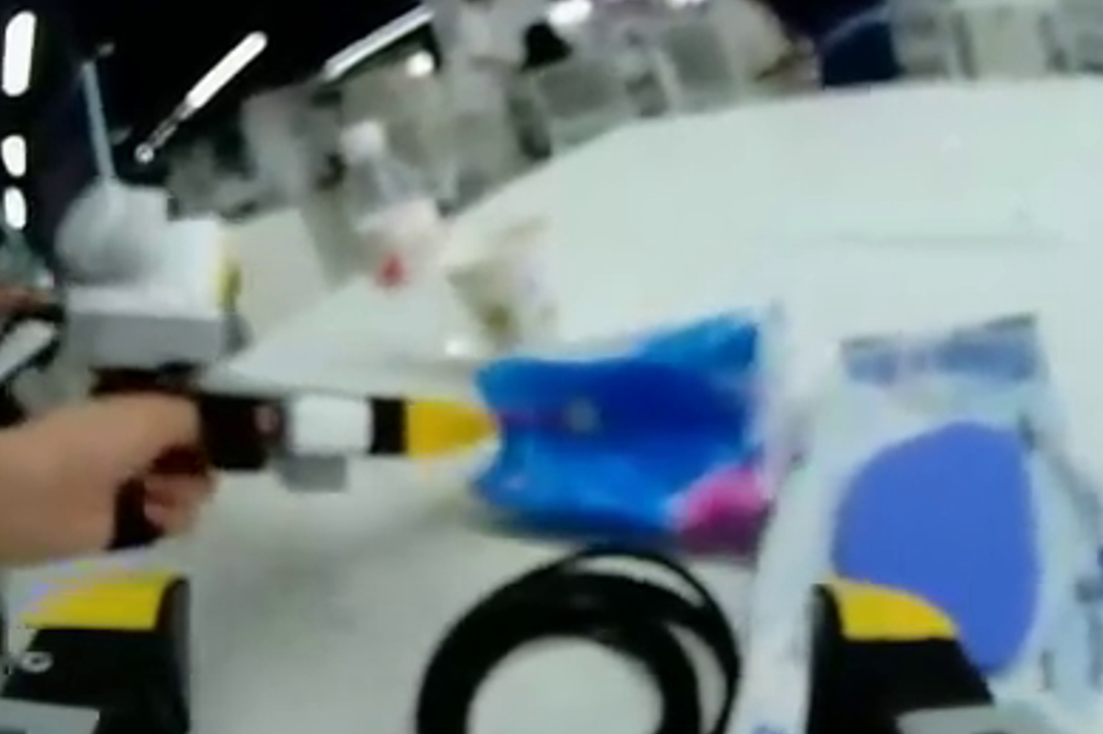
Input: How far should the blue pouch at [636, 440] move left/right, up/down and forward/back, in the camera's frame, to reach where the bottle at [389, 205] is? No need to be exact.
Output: left by 126 mm; up by 127 mm; forward by 165 mm
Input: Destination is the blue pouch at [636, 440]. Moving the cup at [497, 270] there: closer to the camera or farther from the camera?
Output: closer
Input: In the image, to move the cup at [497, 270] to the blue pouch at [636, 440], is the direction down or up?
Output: down
